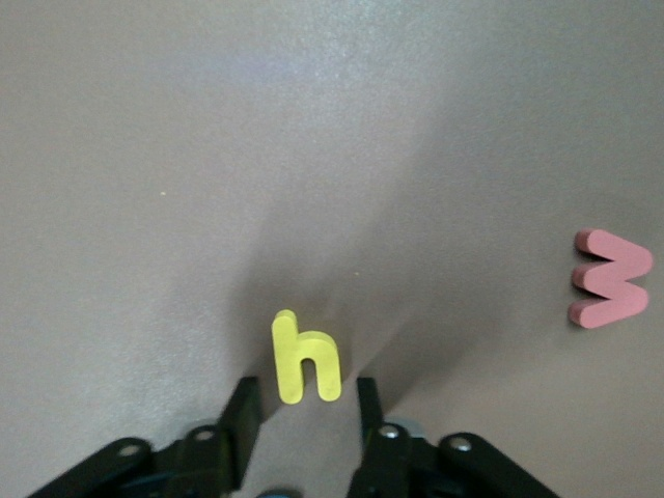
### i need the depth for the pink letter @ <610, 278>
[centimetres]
approx. 14.3 centimetres

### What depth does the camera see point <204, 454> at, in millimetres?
approx. 106 millimetres

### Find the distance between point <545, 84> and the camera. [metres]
approx. 0.143 metres

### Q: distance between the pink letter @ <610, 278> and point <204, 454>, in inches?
approx. 5.7 inches

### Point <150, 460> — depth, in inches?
approx. 4.2 inches

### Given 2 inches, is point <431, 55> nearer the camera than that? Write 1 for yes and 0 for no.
0

